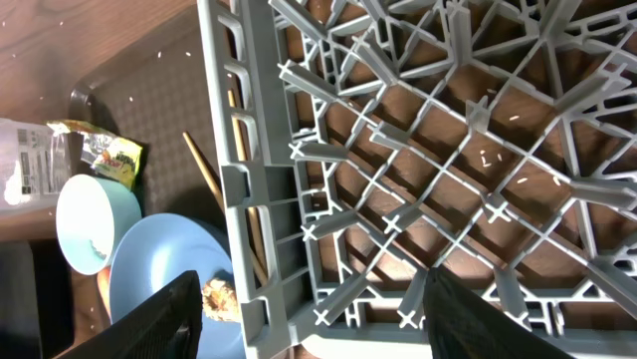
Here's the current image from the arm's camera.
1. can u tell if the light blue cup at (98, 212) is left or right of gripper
left
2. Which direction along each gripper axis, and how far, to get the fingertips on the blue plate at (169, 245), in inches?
7 inches to the left, then 6 inches down, then 9 inches forward
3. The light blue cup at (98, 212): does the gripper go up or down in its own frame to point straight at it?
down
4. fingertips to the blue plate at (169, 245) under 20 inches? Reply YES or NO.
YES
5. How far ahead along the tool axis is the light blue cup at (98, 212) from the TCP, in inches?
11 inches
